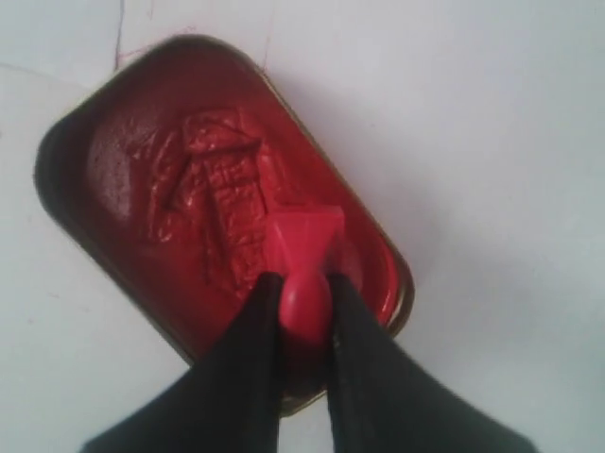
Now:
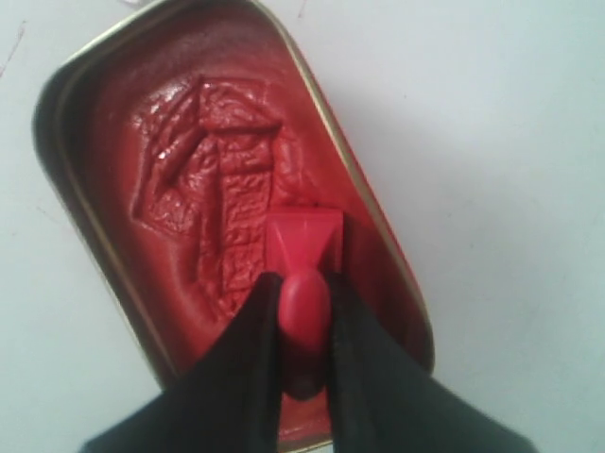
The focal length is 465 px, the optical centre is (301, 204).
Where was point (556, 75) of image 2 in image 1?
[507, 90]
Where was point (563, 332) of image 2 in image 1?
[545, 319]
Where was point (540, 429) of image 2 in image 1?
[536, 408]
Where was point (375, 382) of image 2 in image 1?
on the gripper
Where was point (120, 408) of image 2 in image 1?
out of view
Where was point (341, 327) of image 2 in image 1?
on the gripper
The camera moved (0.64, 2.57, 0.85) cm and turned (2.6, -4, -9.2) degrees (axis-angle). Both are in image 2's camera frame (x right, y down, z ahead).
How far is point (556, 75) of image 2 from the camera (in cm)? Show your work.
In image 1: (507, 90)
Lens distortion: small
Without the rotation = (507, 90) rotated by (-2.6, 4, 9.2) degrees = (560, 146)
Shift in y = 146 - 75 = 71 px
Pixels from centre = 146 - 204 = -58 px
Depth = (focal length × move down - pixels from centre × move ahead) / shift = (465 × 2.57 - (-58) × 0.85) / 71 = (1195.05 - (-49.3)) / 71 = 1244.35 / 71 = 17.5 cm
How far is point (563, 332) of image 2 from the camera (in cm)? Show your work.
In image 1: (545, 319)
Lens distortion: small
Without the rotation = (545, 319) rotated by (-2.6, 4, 9.2) degrees = (567, 389)
Shift in y = 389 - 332 = 57 px
Pixels from centre = 389 - 204 = 185 px
Depth = (focal length × move down - pixels from centre × move ahead) / shift = (465 × 2.57 - 185 × 0.85) / 57 = (1195.05 - 157.25) / 57 = 1037.8 / 57 = 18.2 cm
